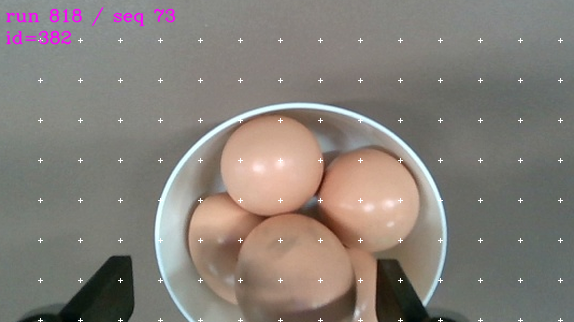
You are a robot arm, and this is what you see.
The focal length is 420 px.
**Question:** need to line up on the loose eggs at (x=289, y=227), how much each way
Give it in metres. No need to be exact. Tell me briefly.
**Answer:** 0.01 metres to the right and 0.02 metres up, roughly.

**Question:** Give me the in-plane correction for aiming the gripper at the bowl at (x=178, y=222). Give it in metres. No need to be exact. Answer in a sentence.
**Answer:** Jog 0.04 metres to the left and 0.01 metres up.

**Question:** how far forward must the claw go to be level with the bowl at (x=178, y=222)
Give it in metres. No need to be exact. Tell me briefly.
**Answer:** 0.02 metres from the fingertips.

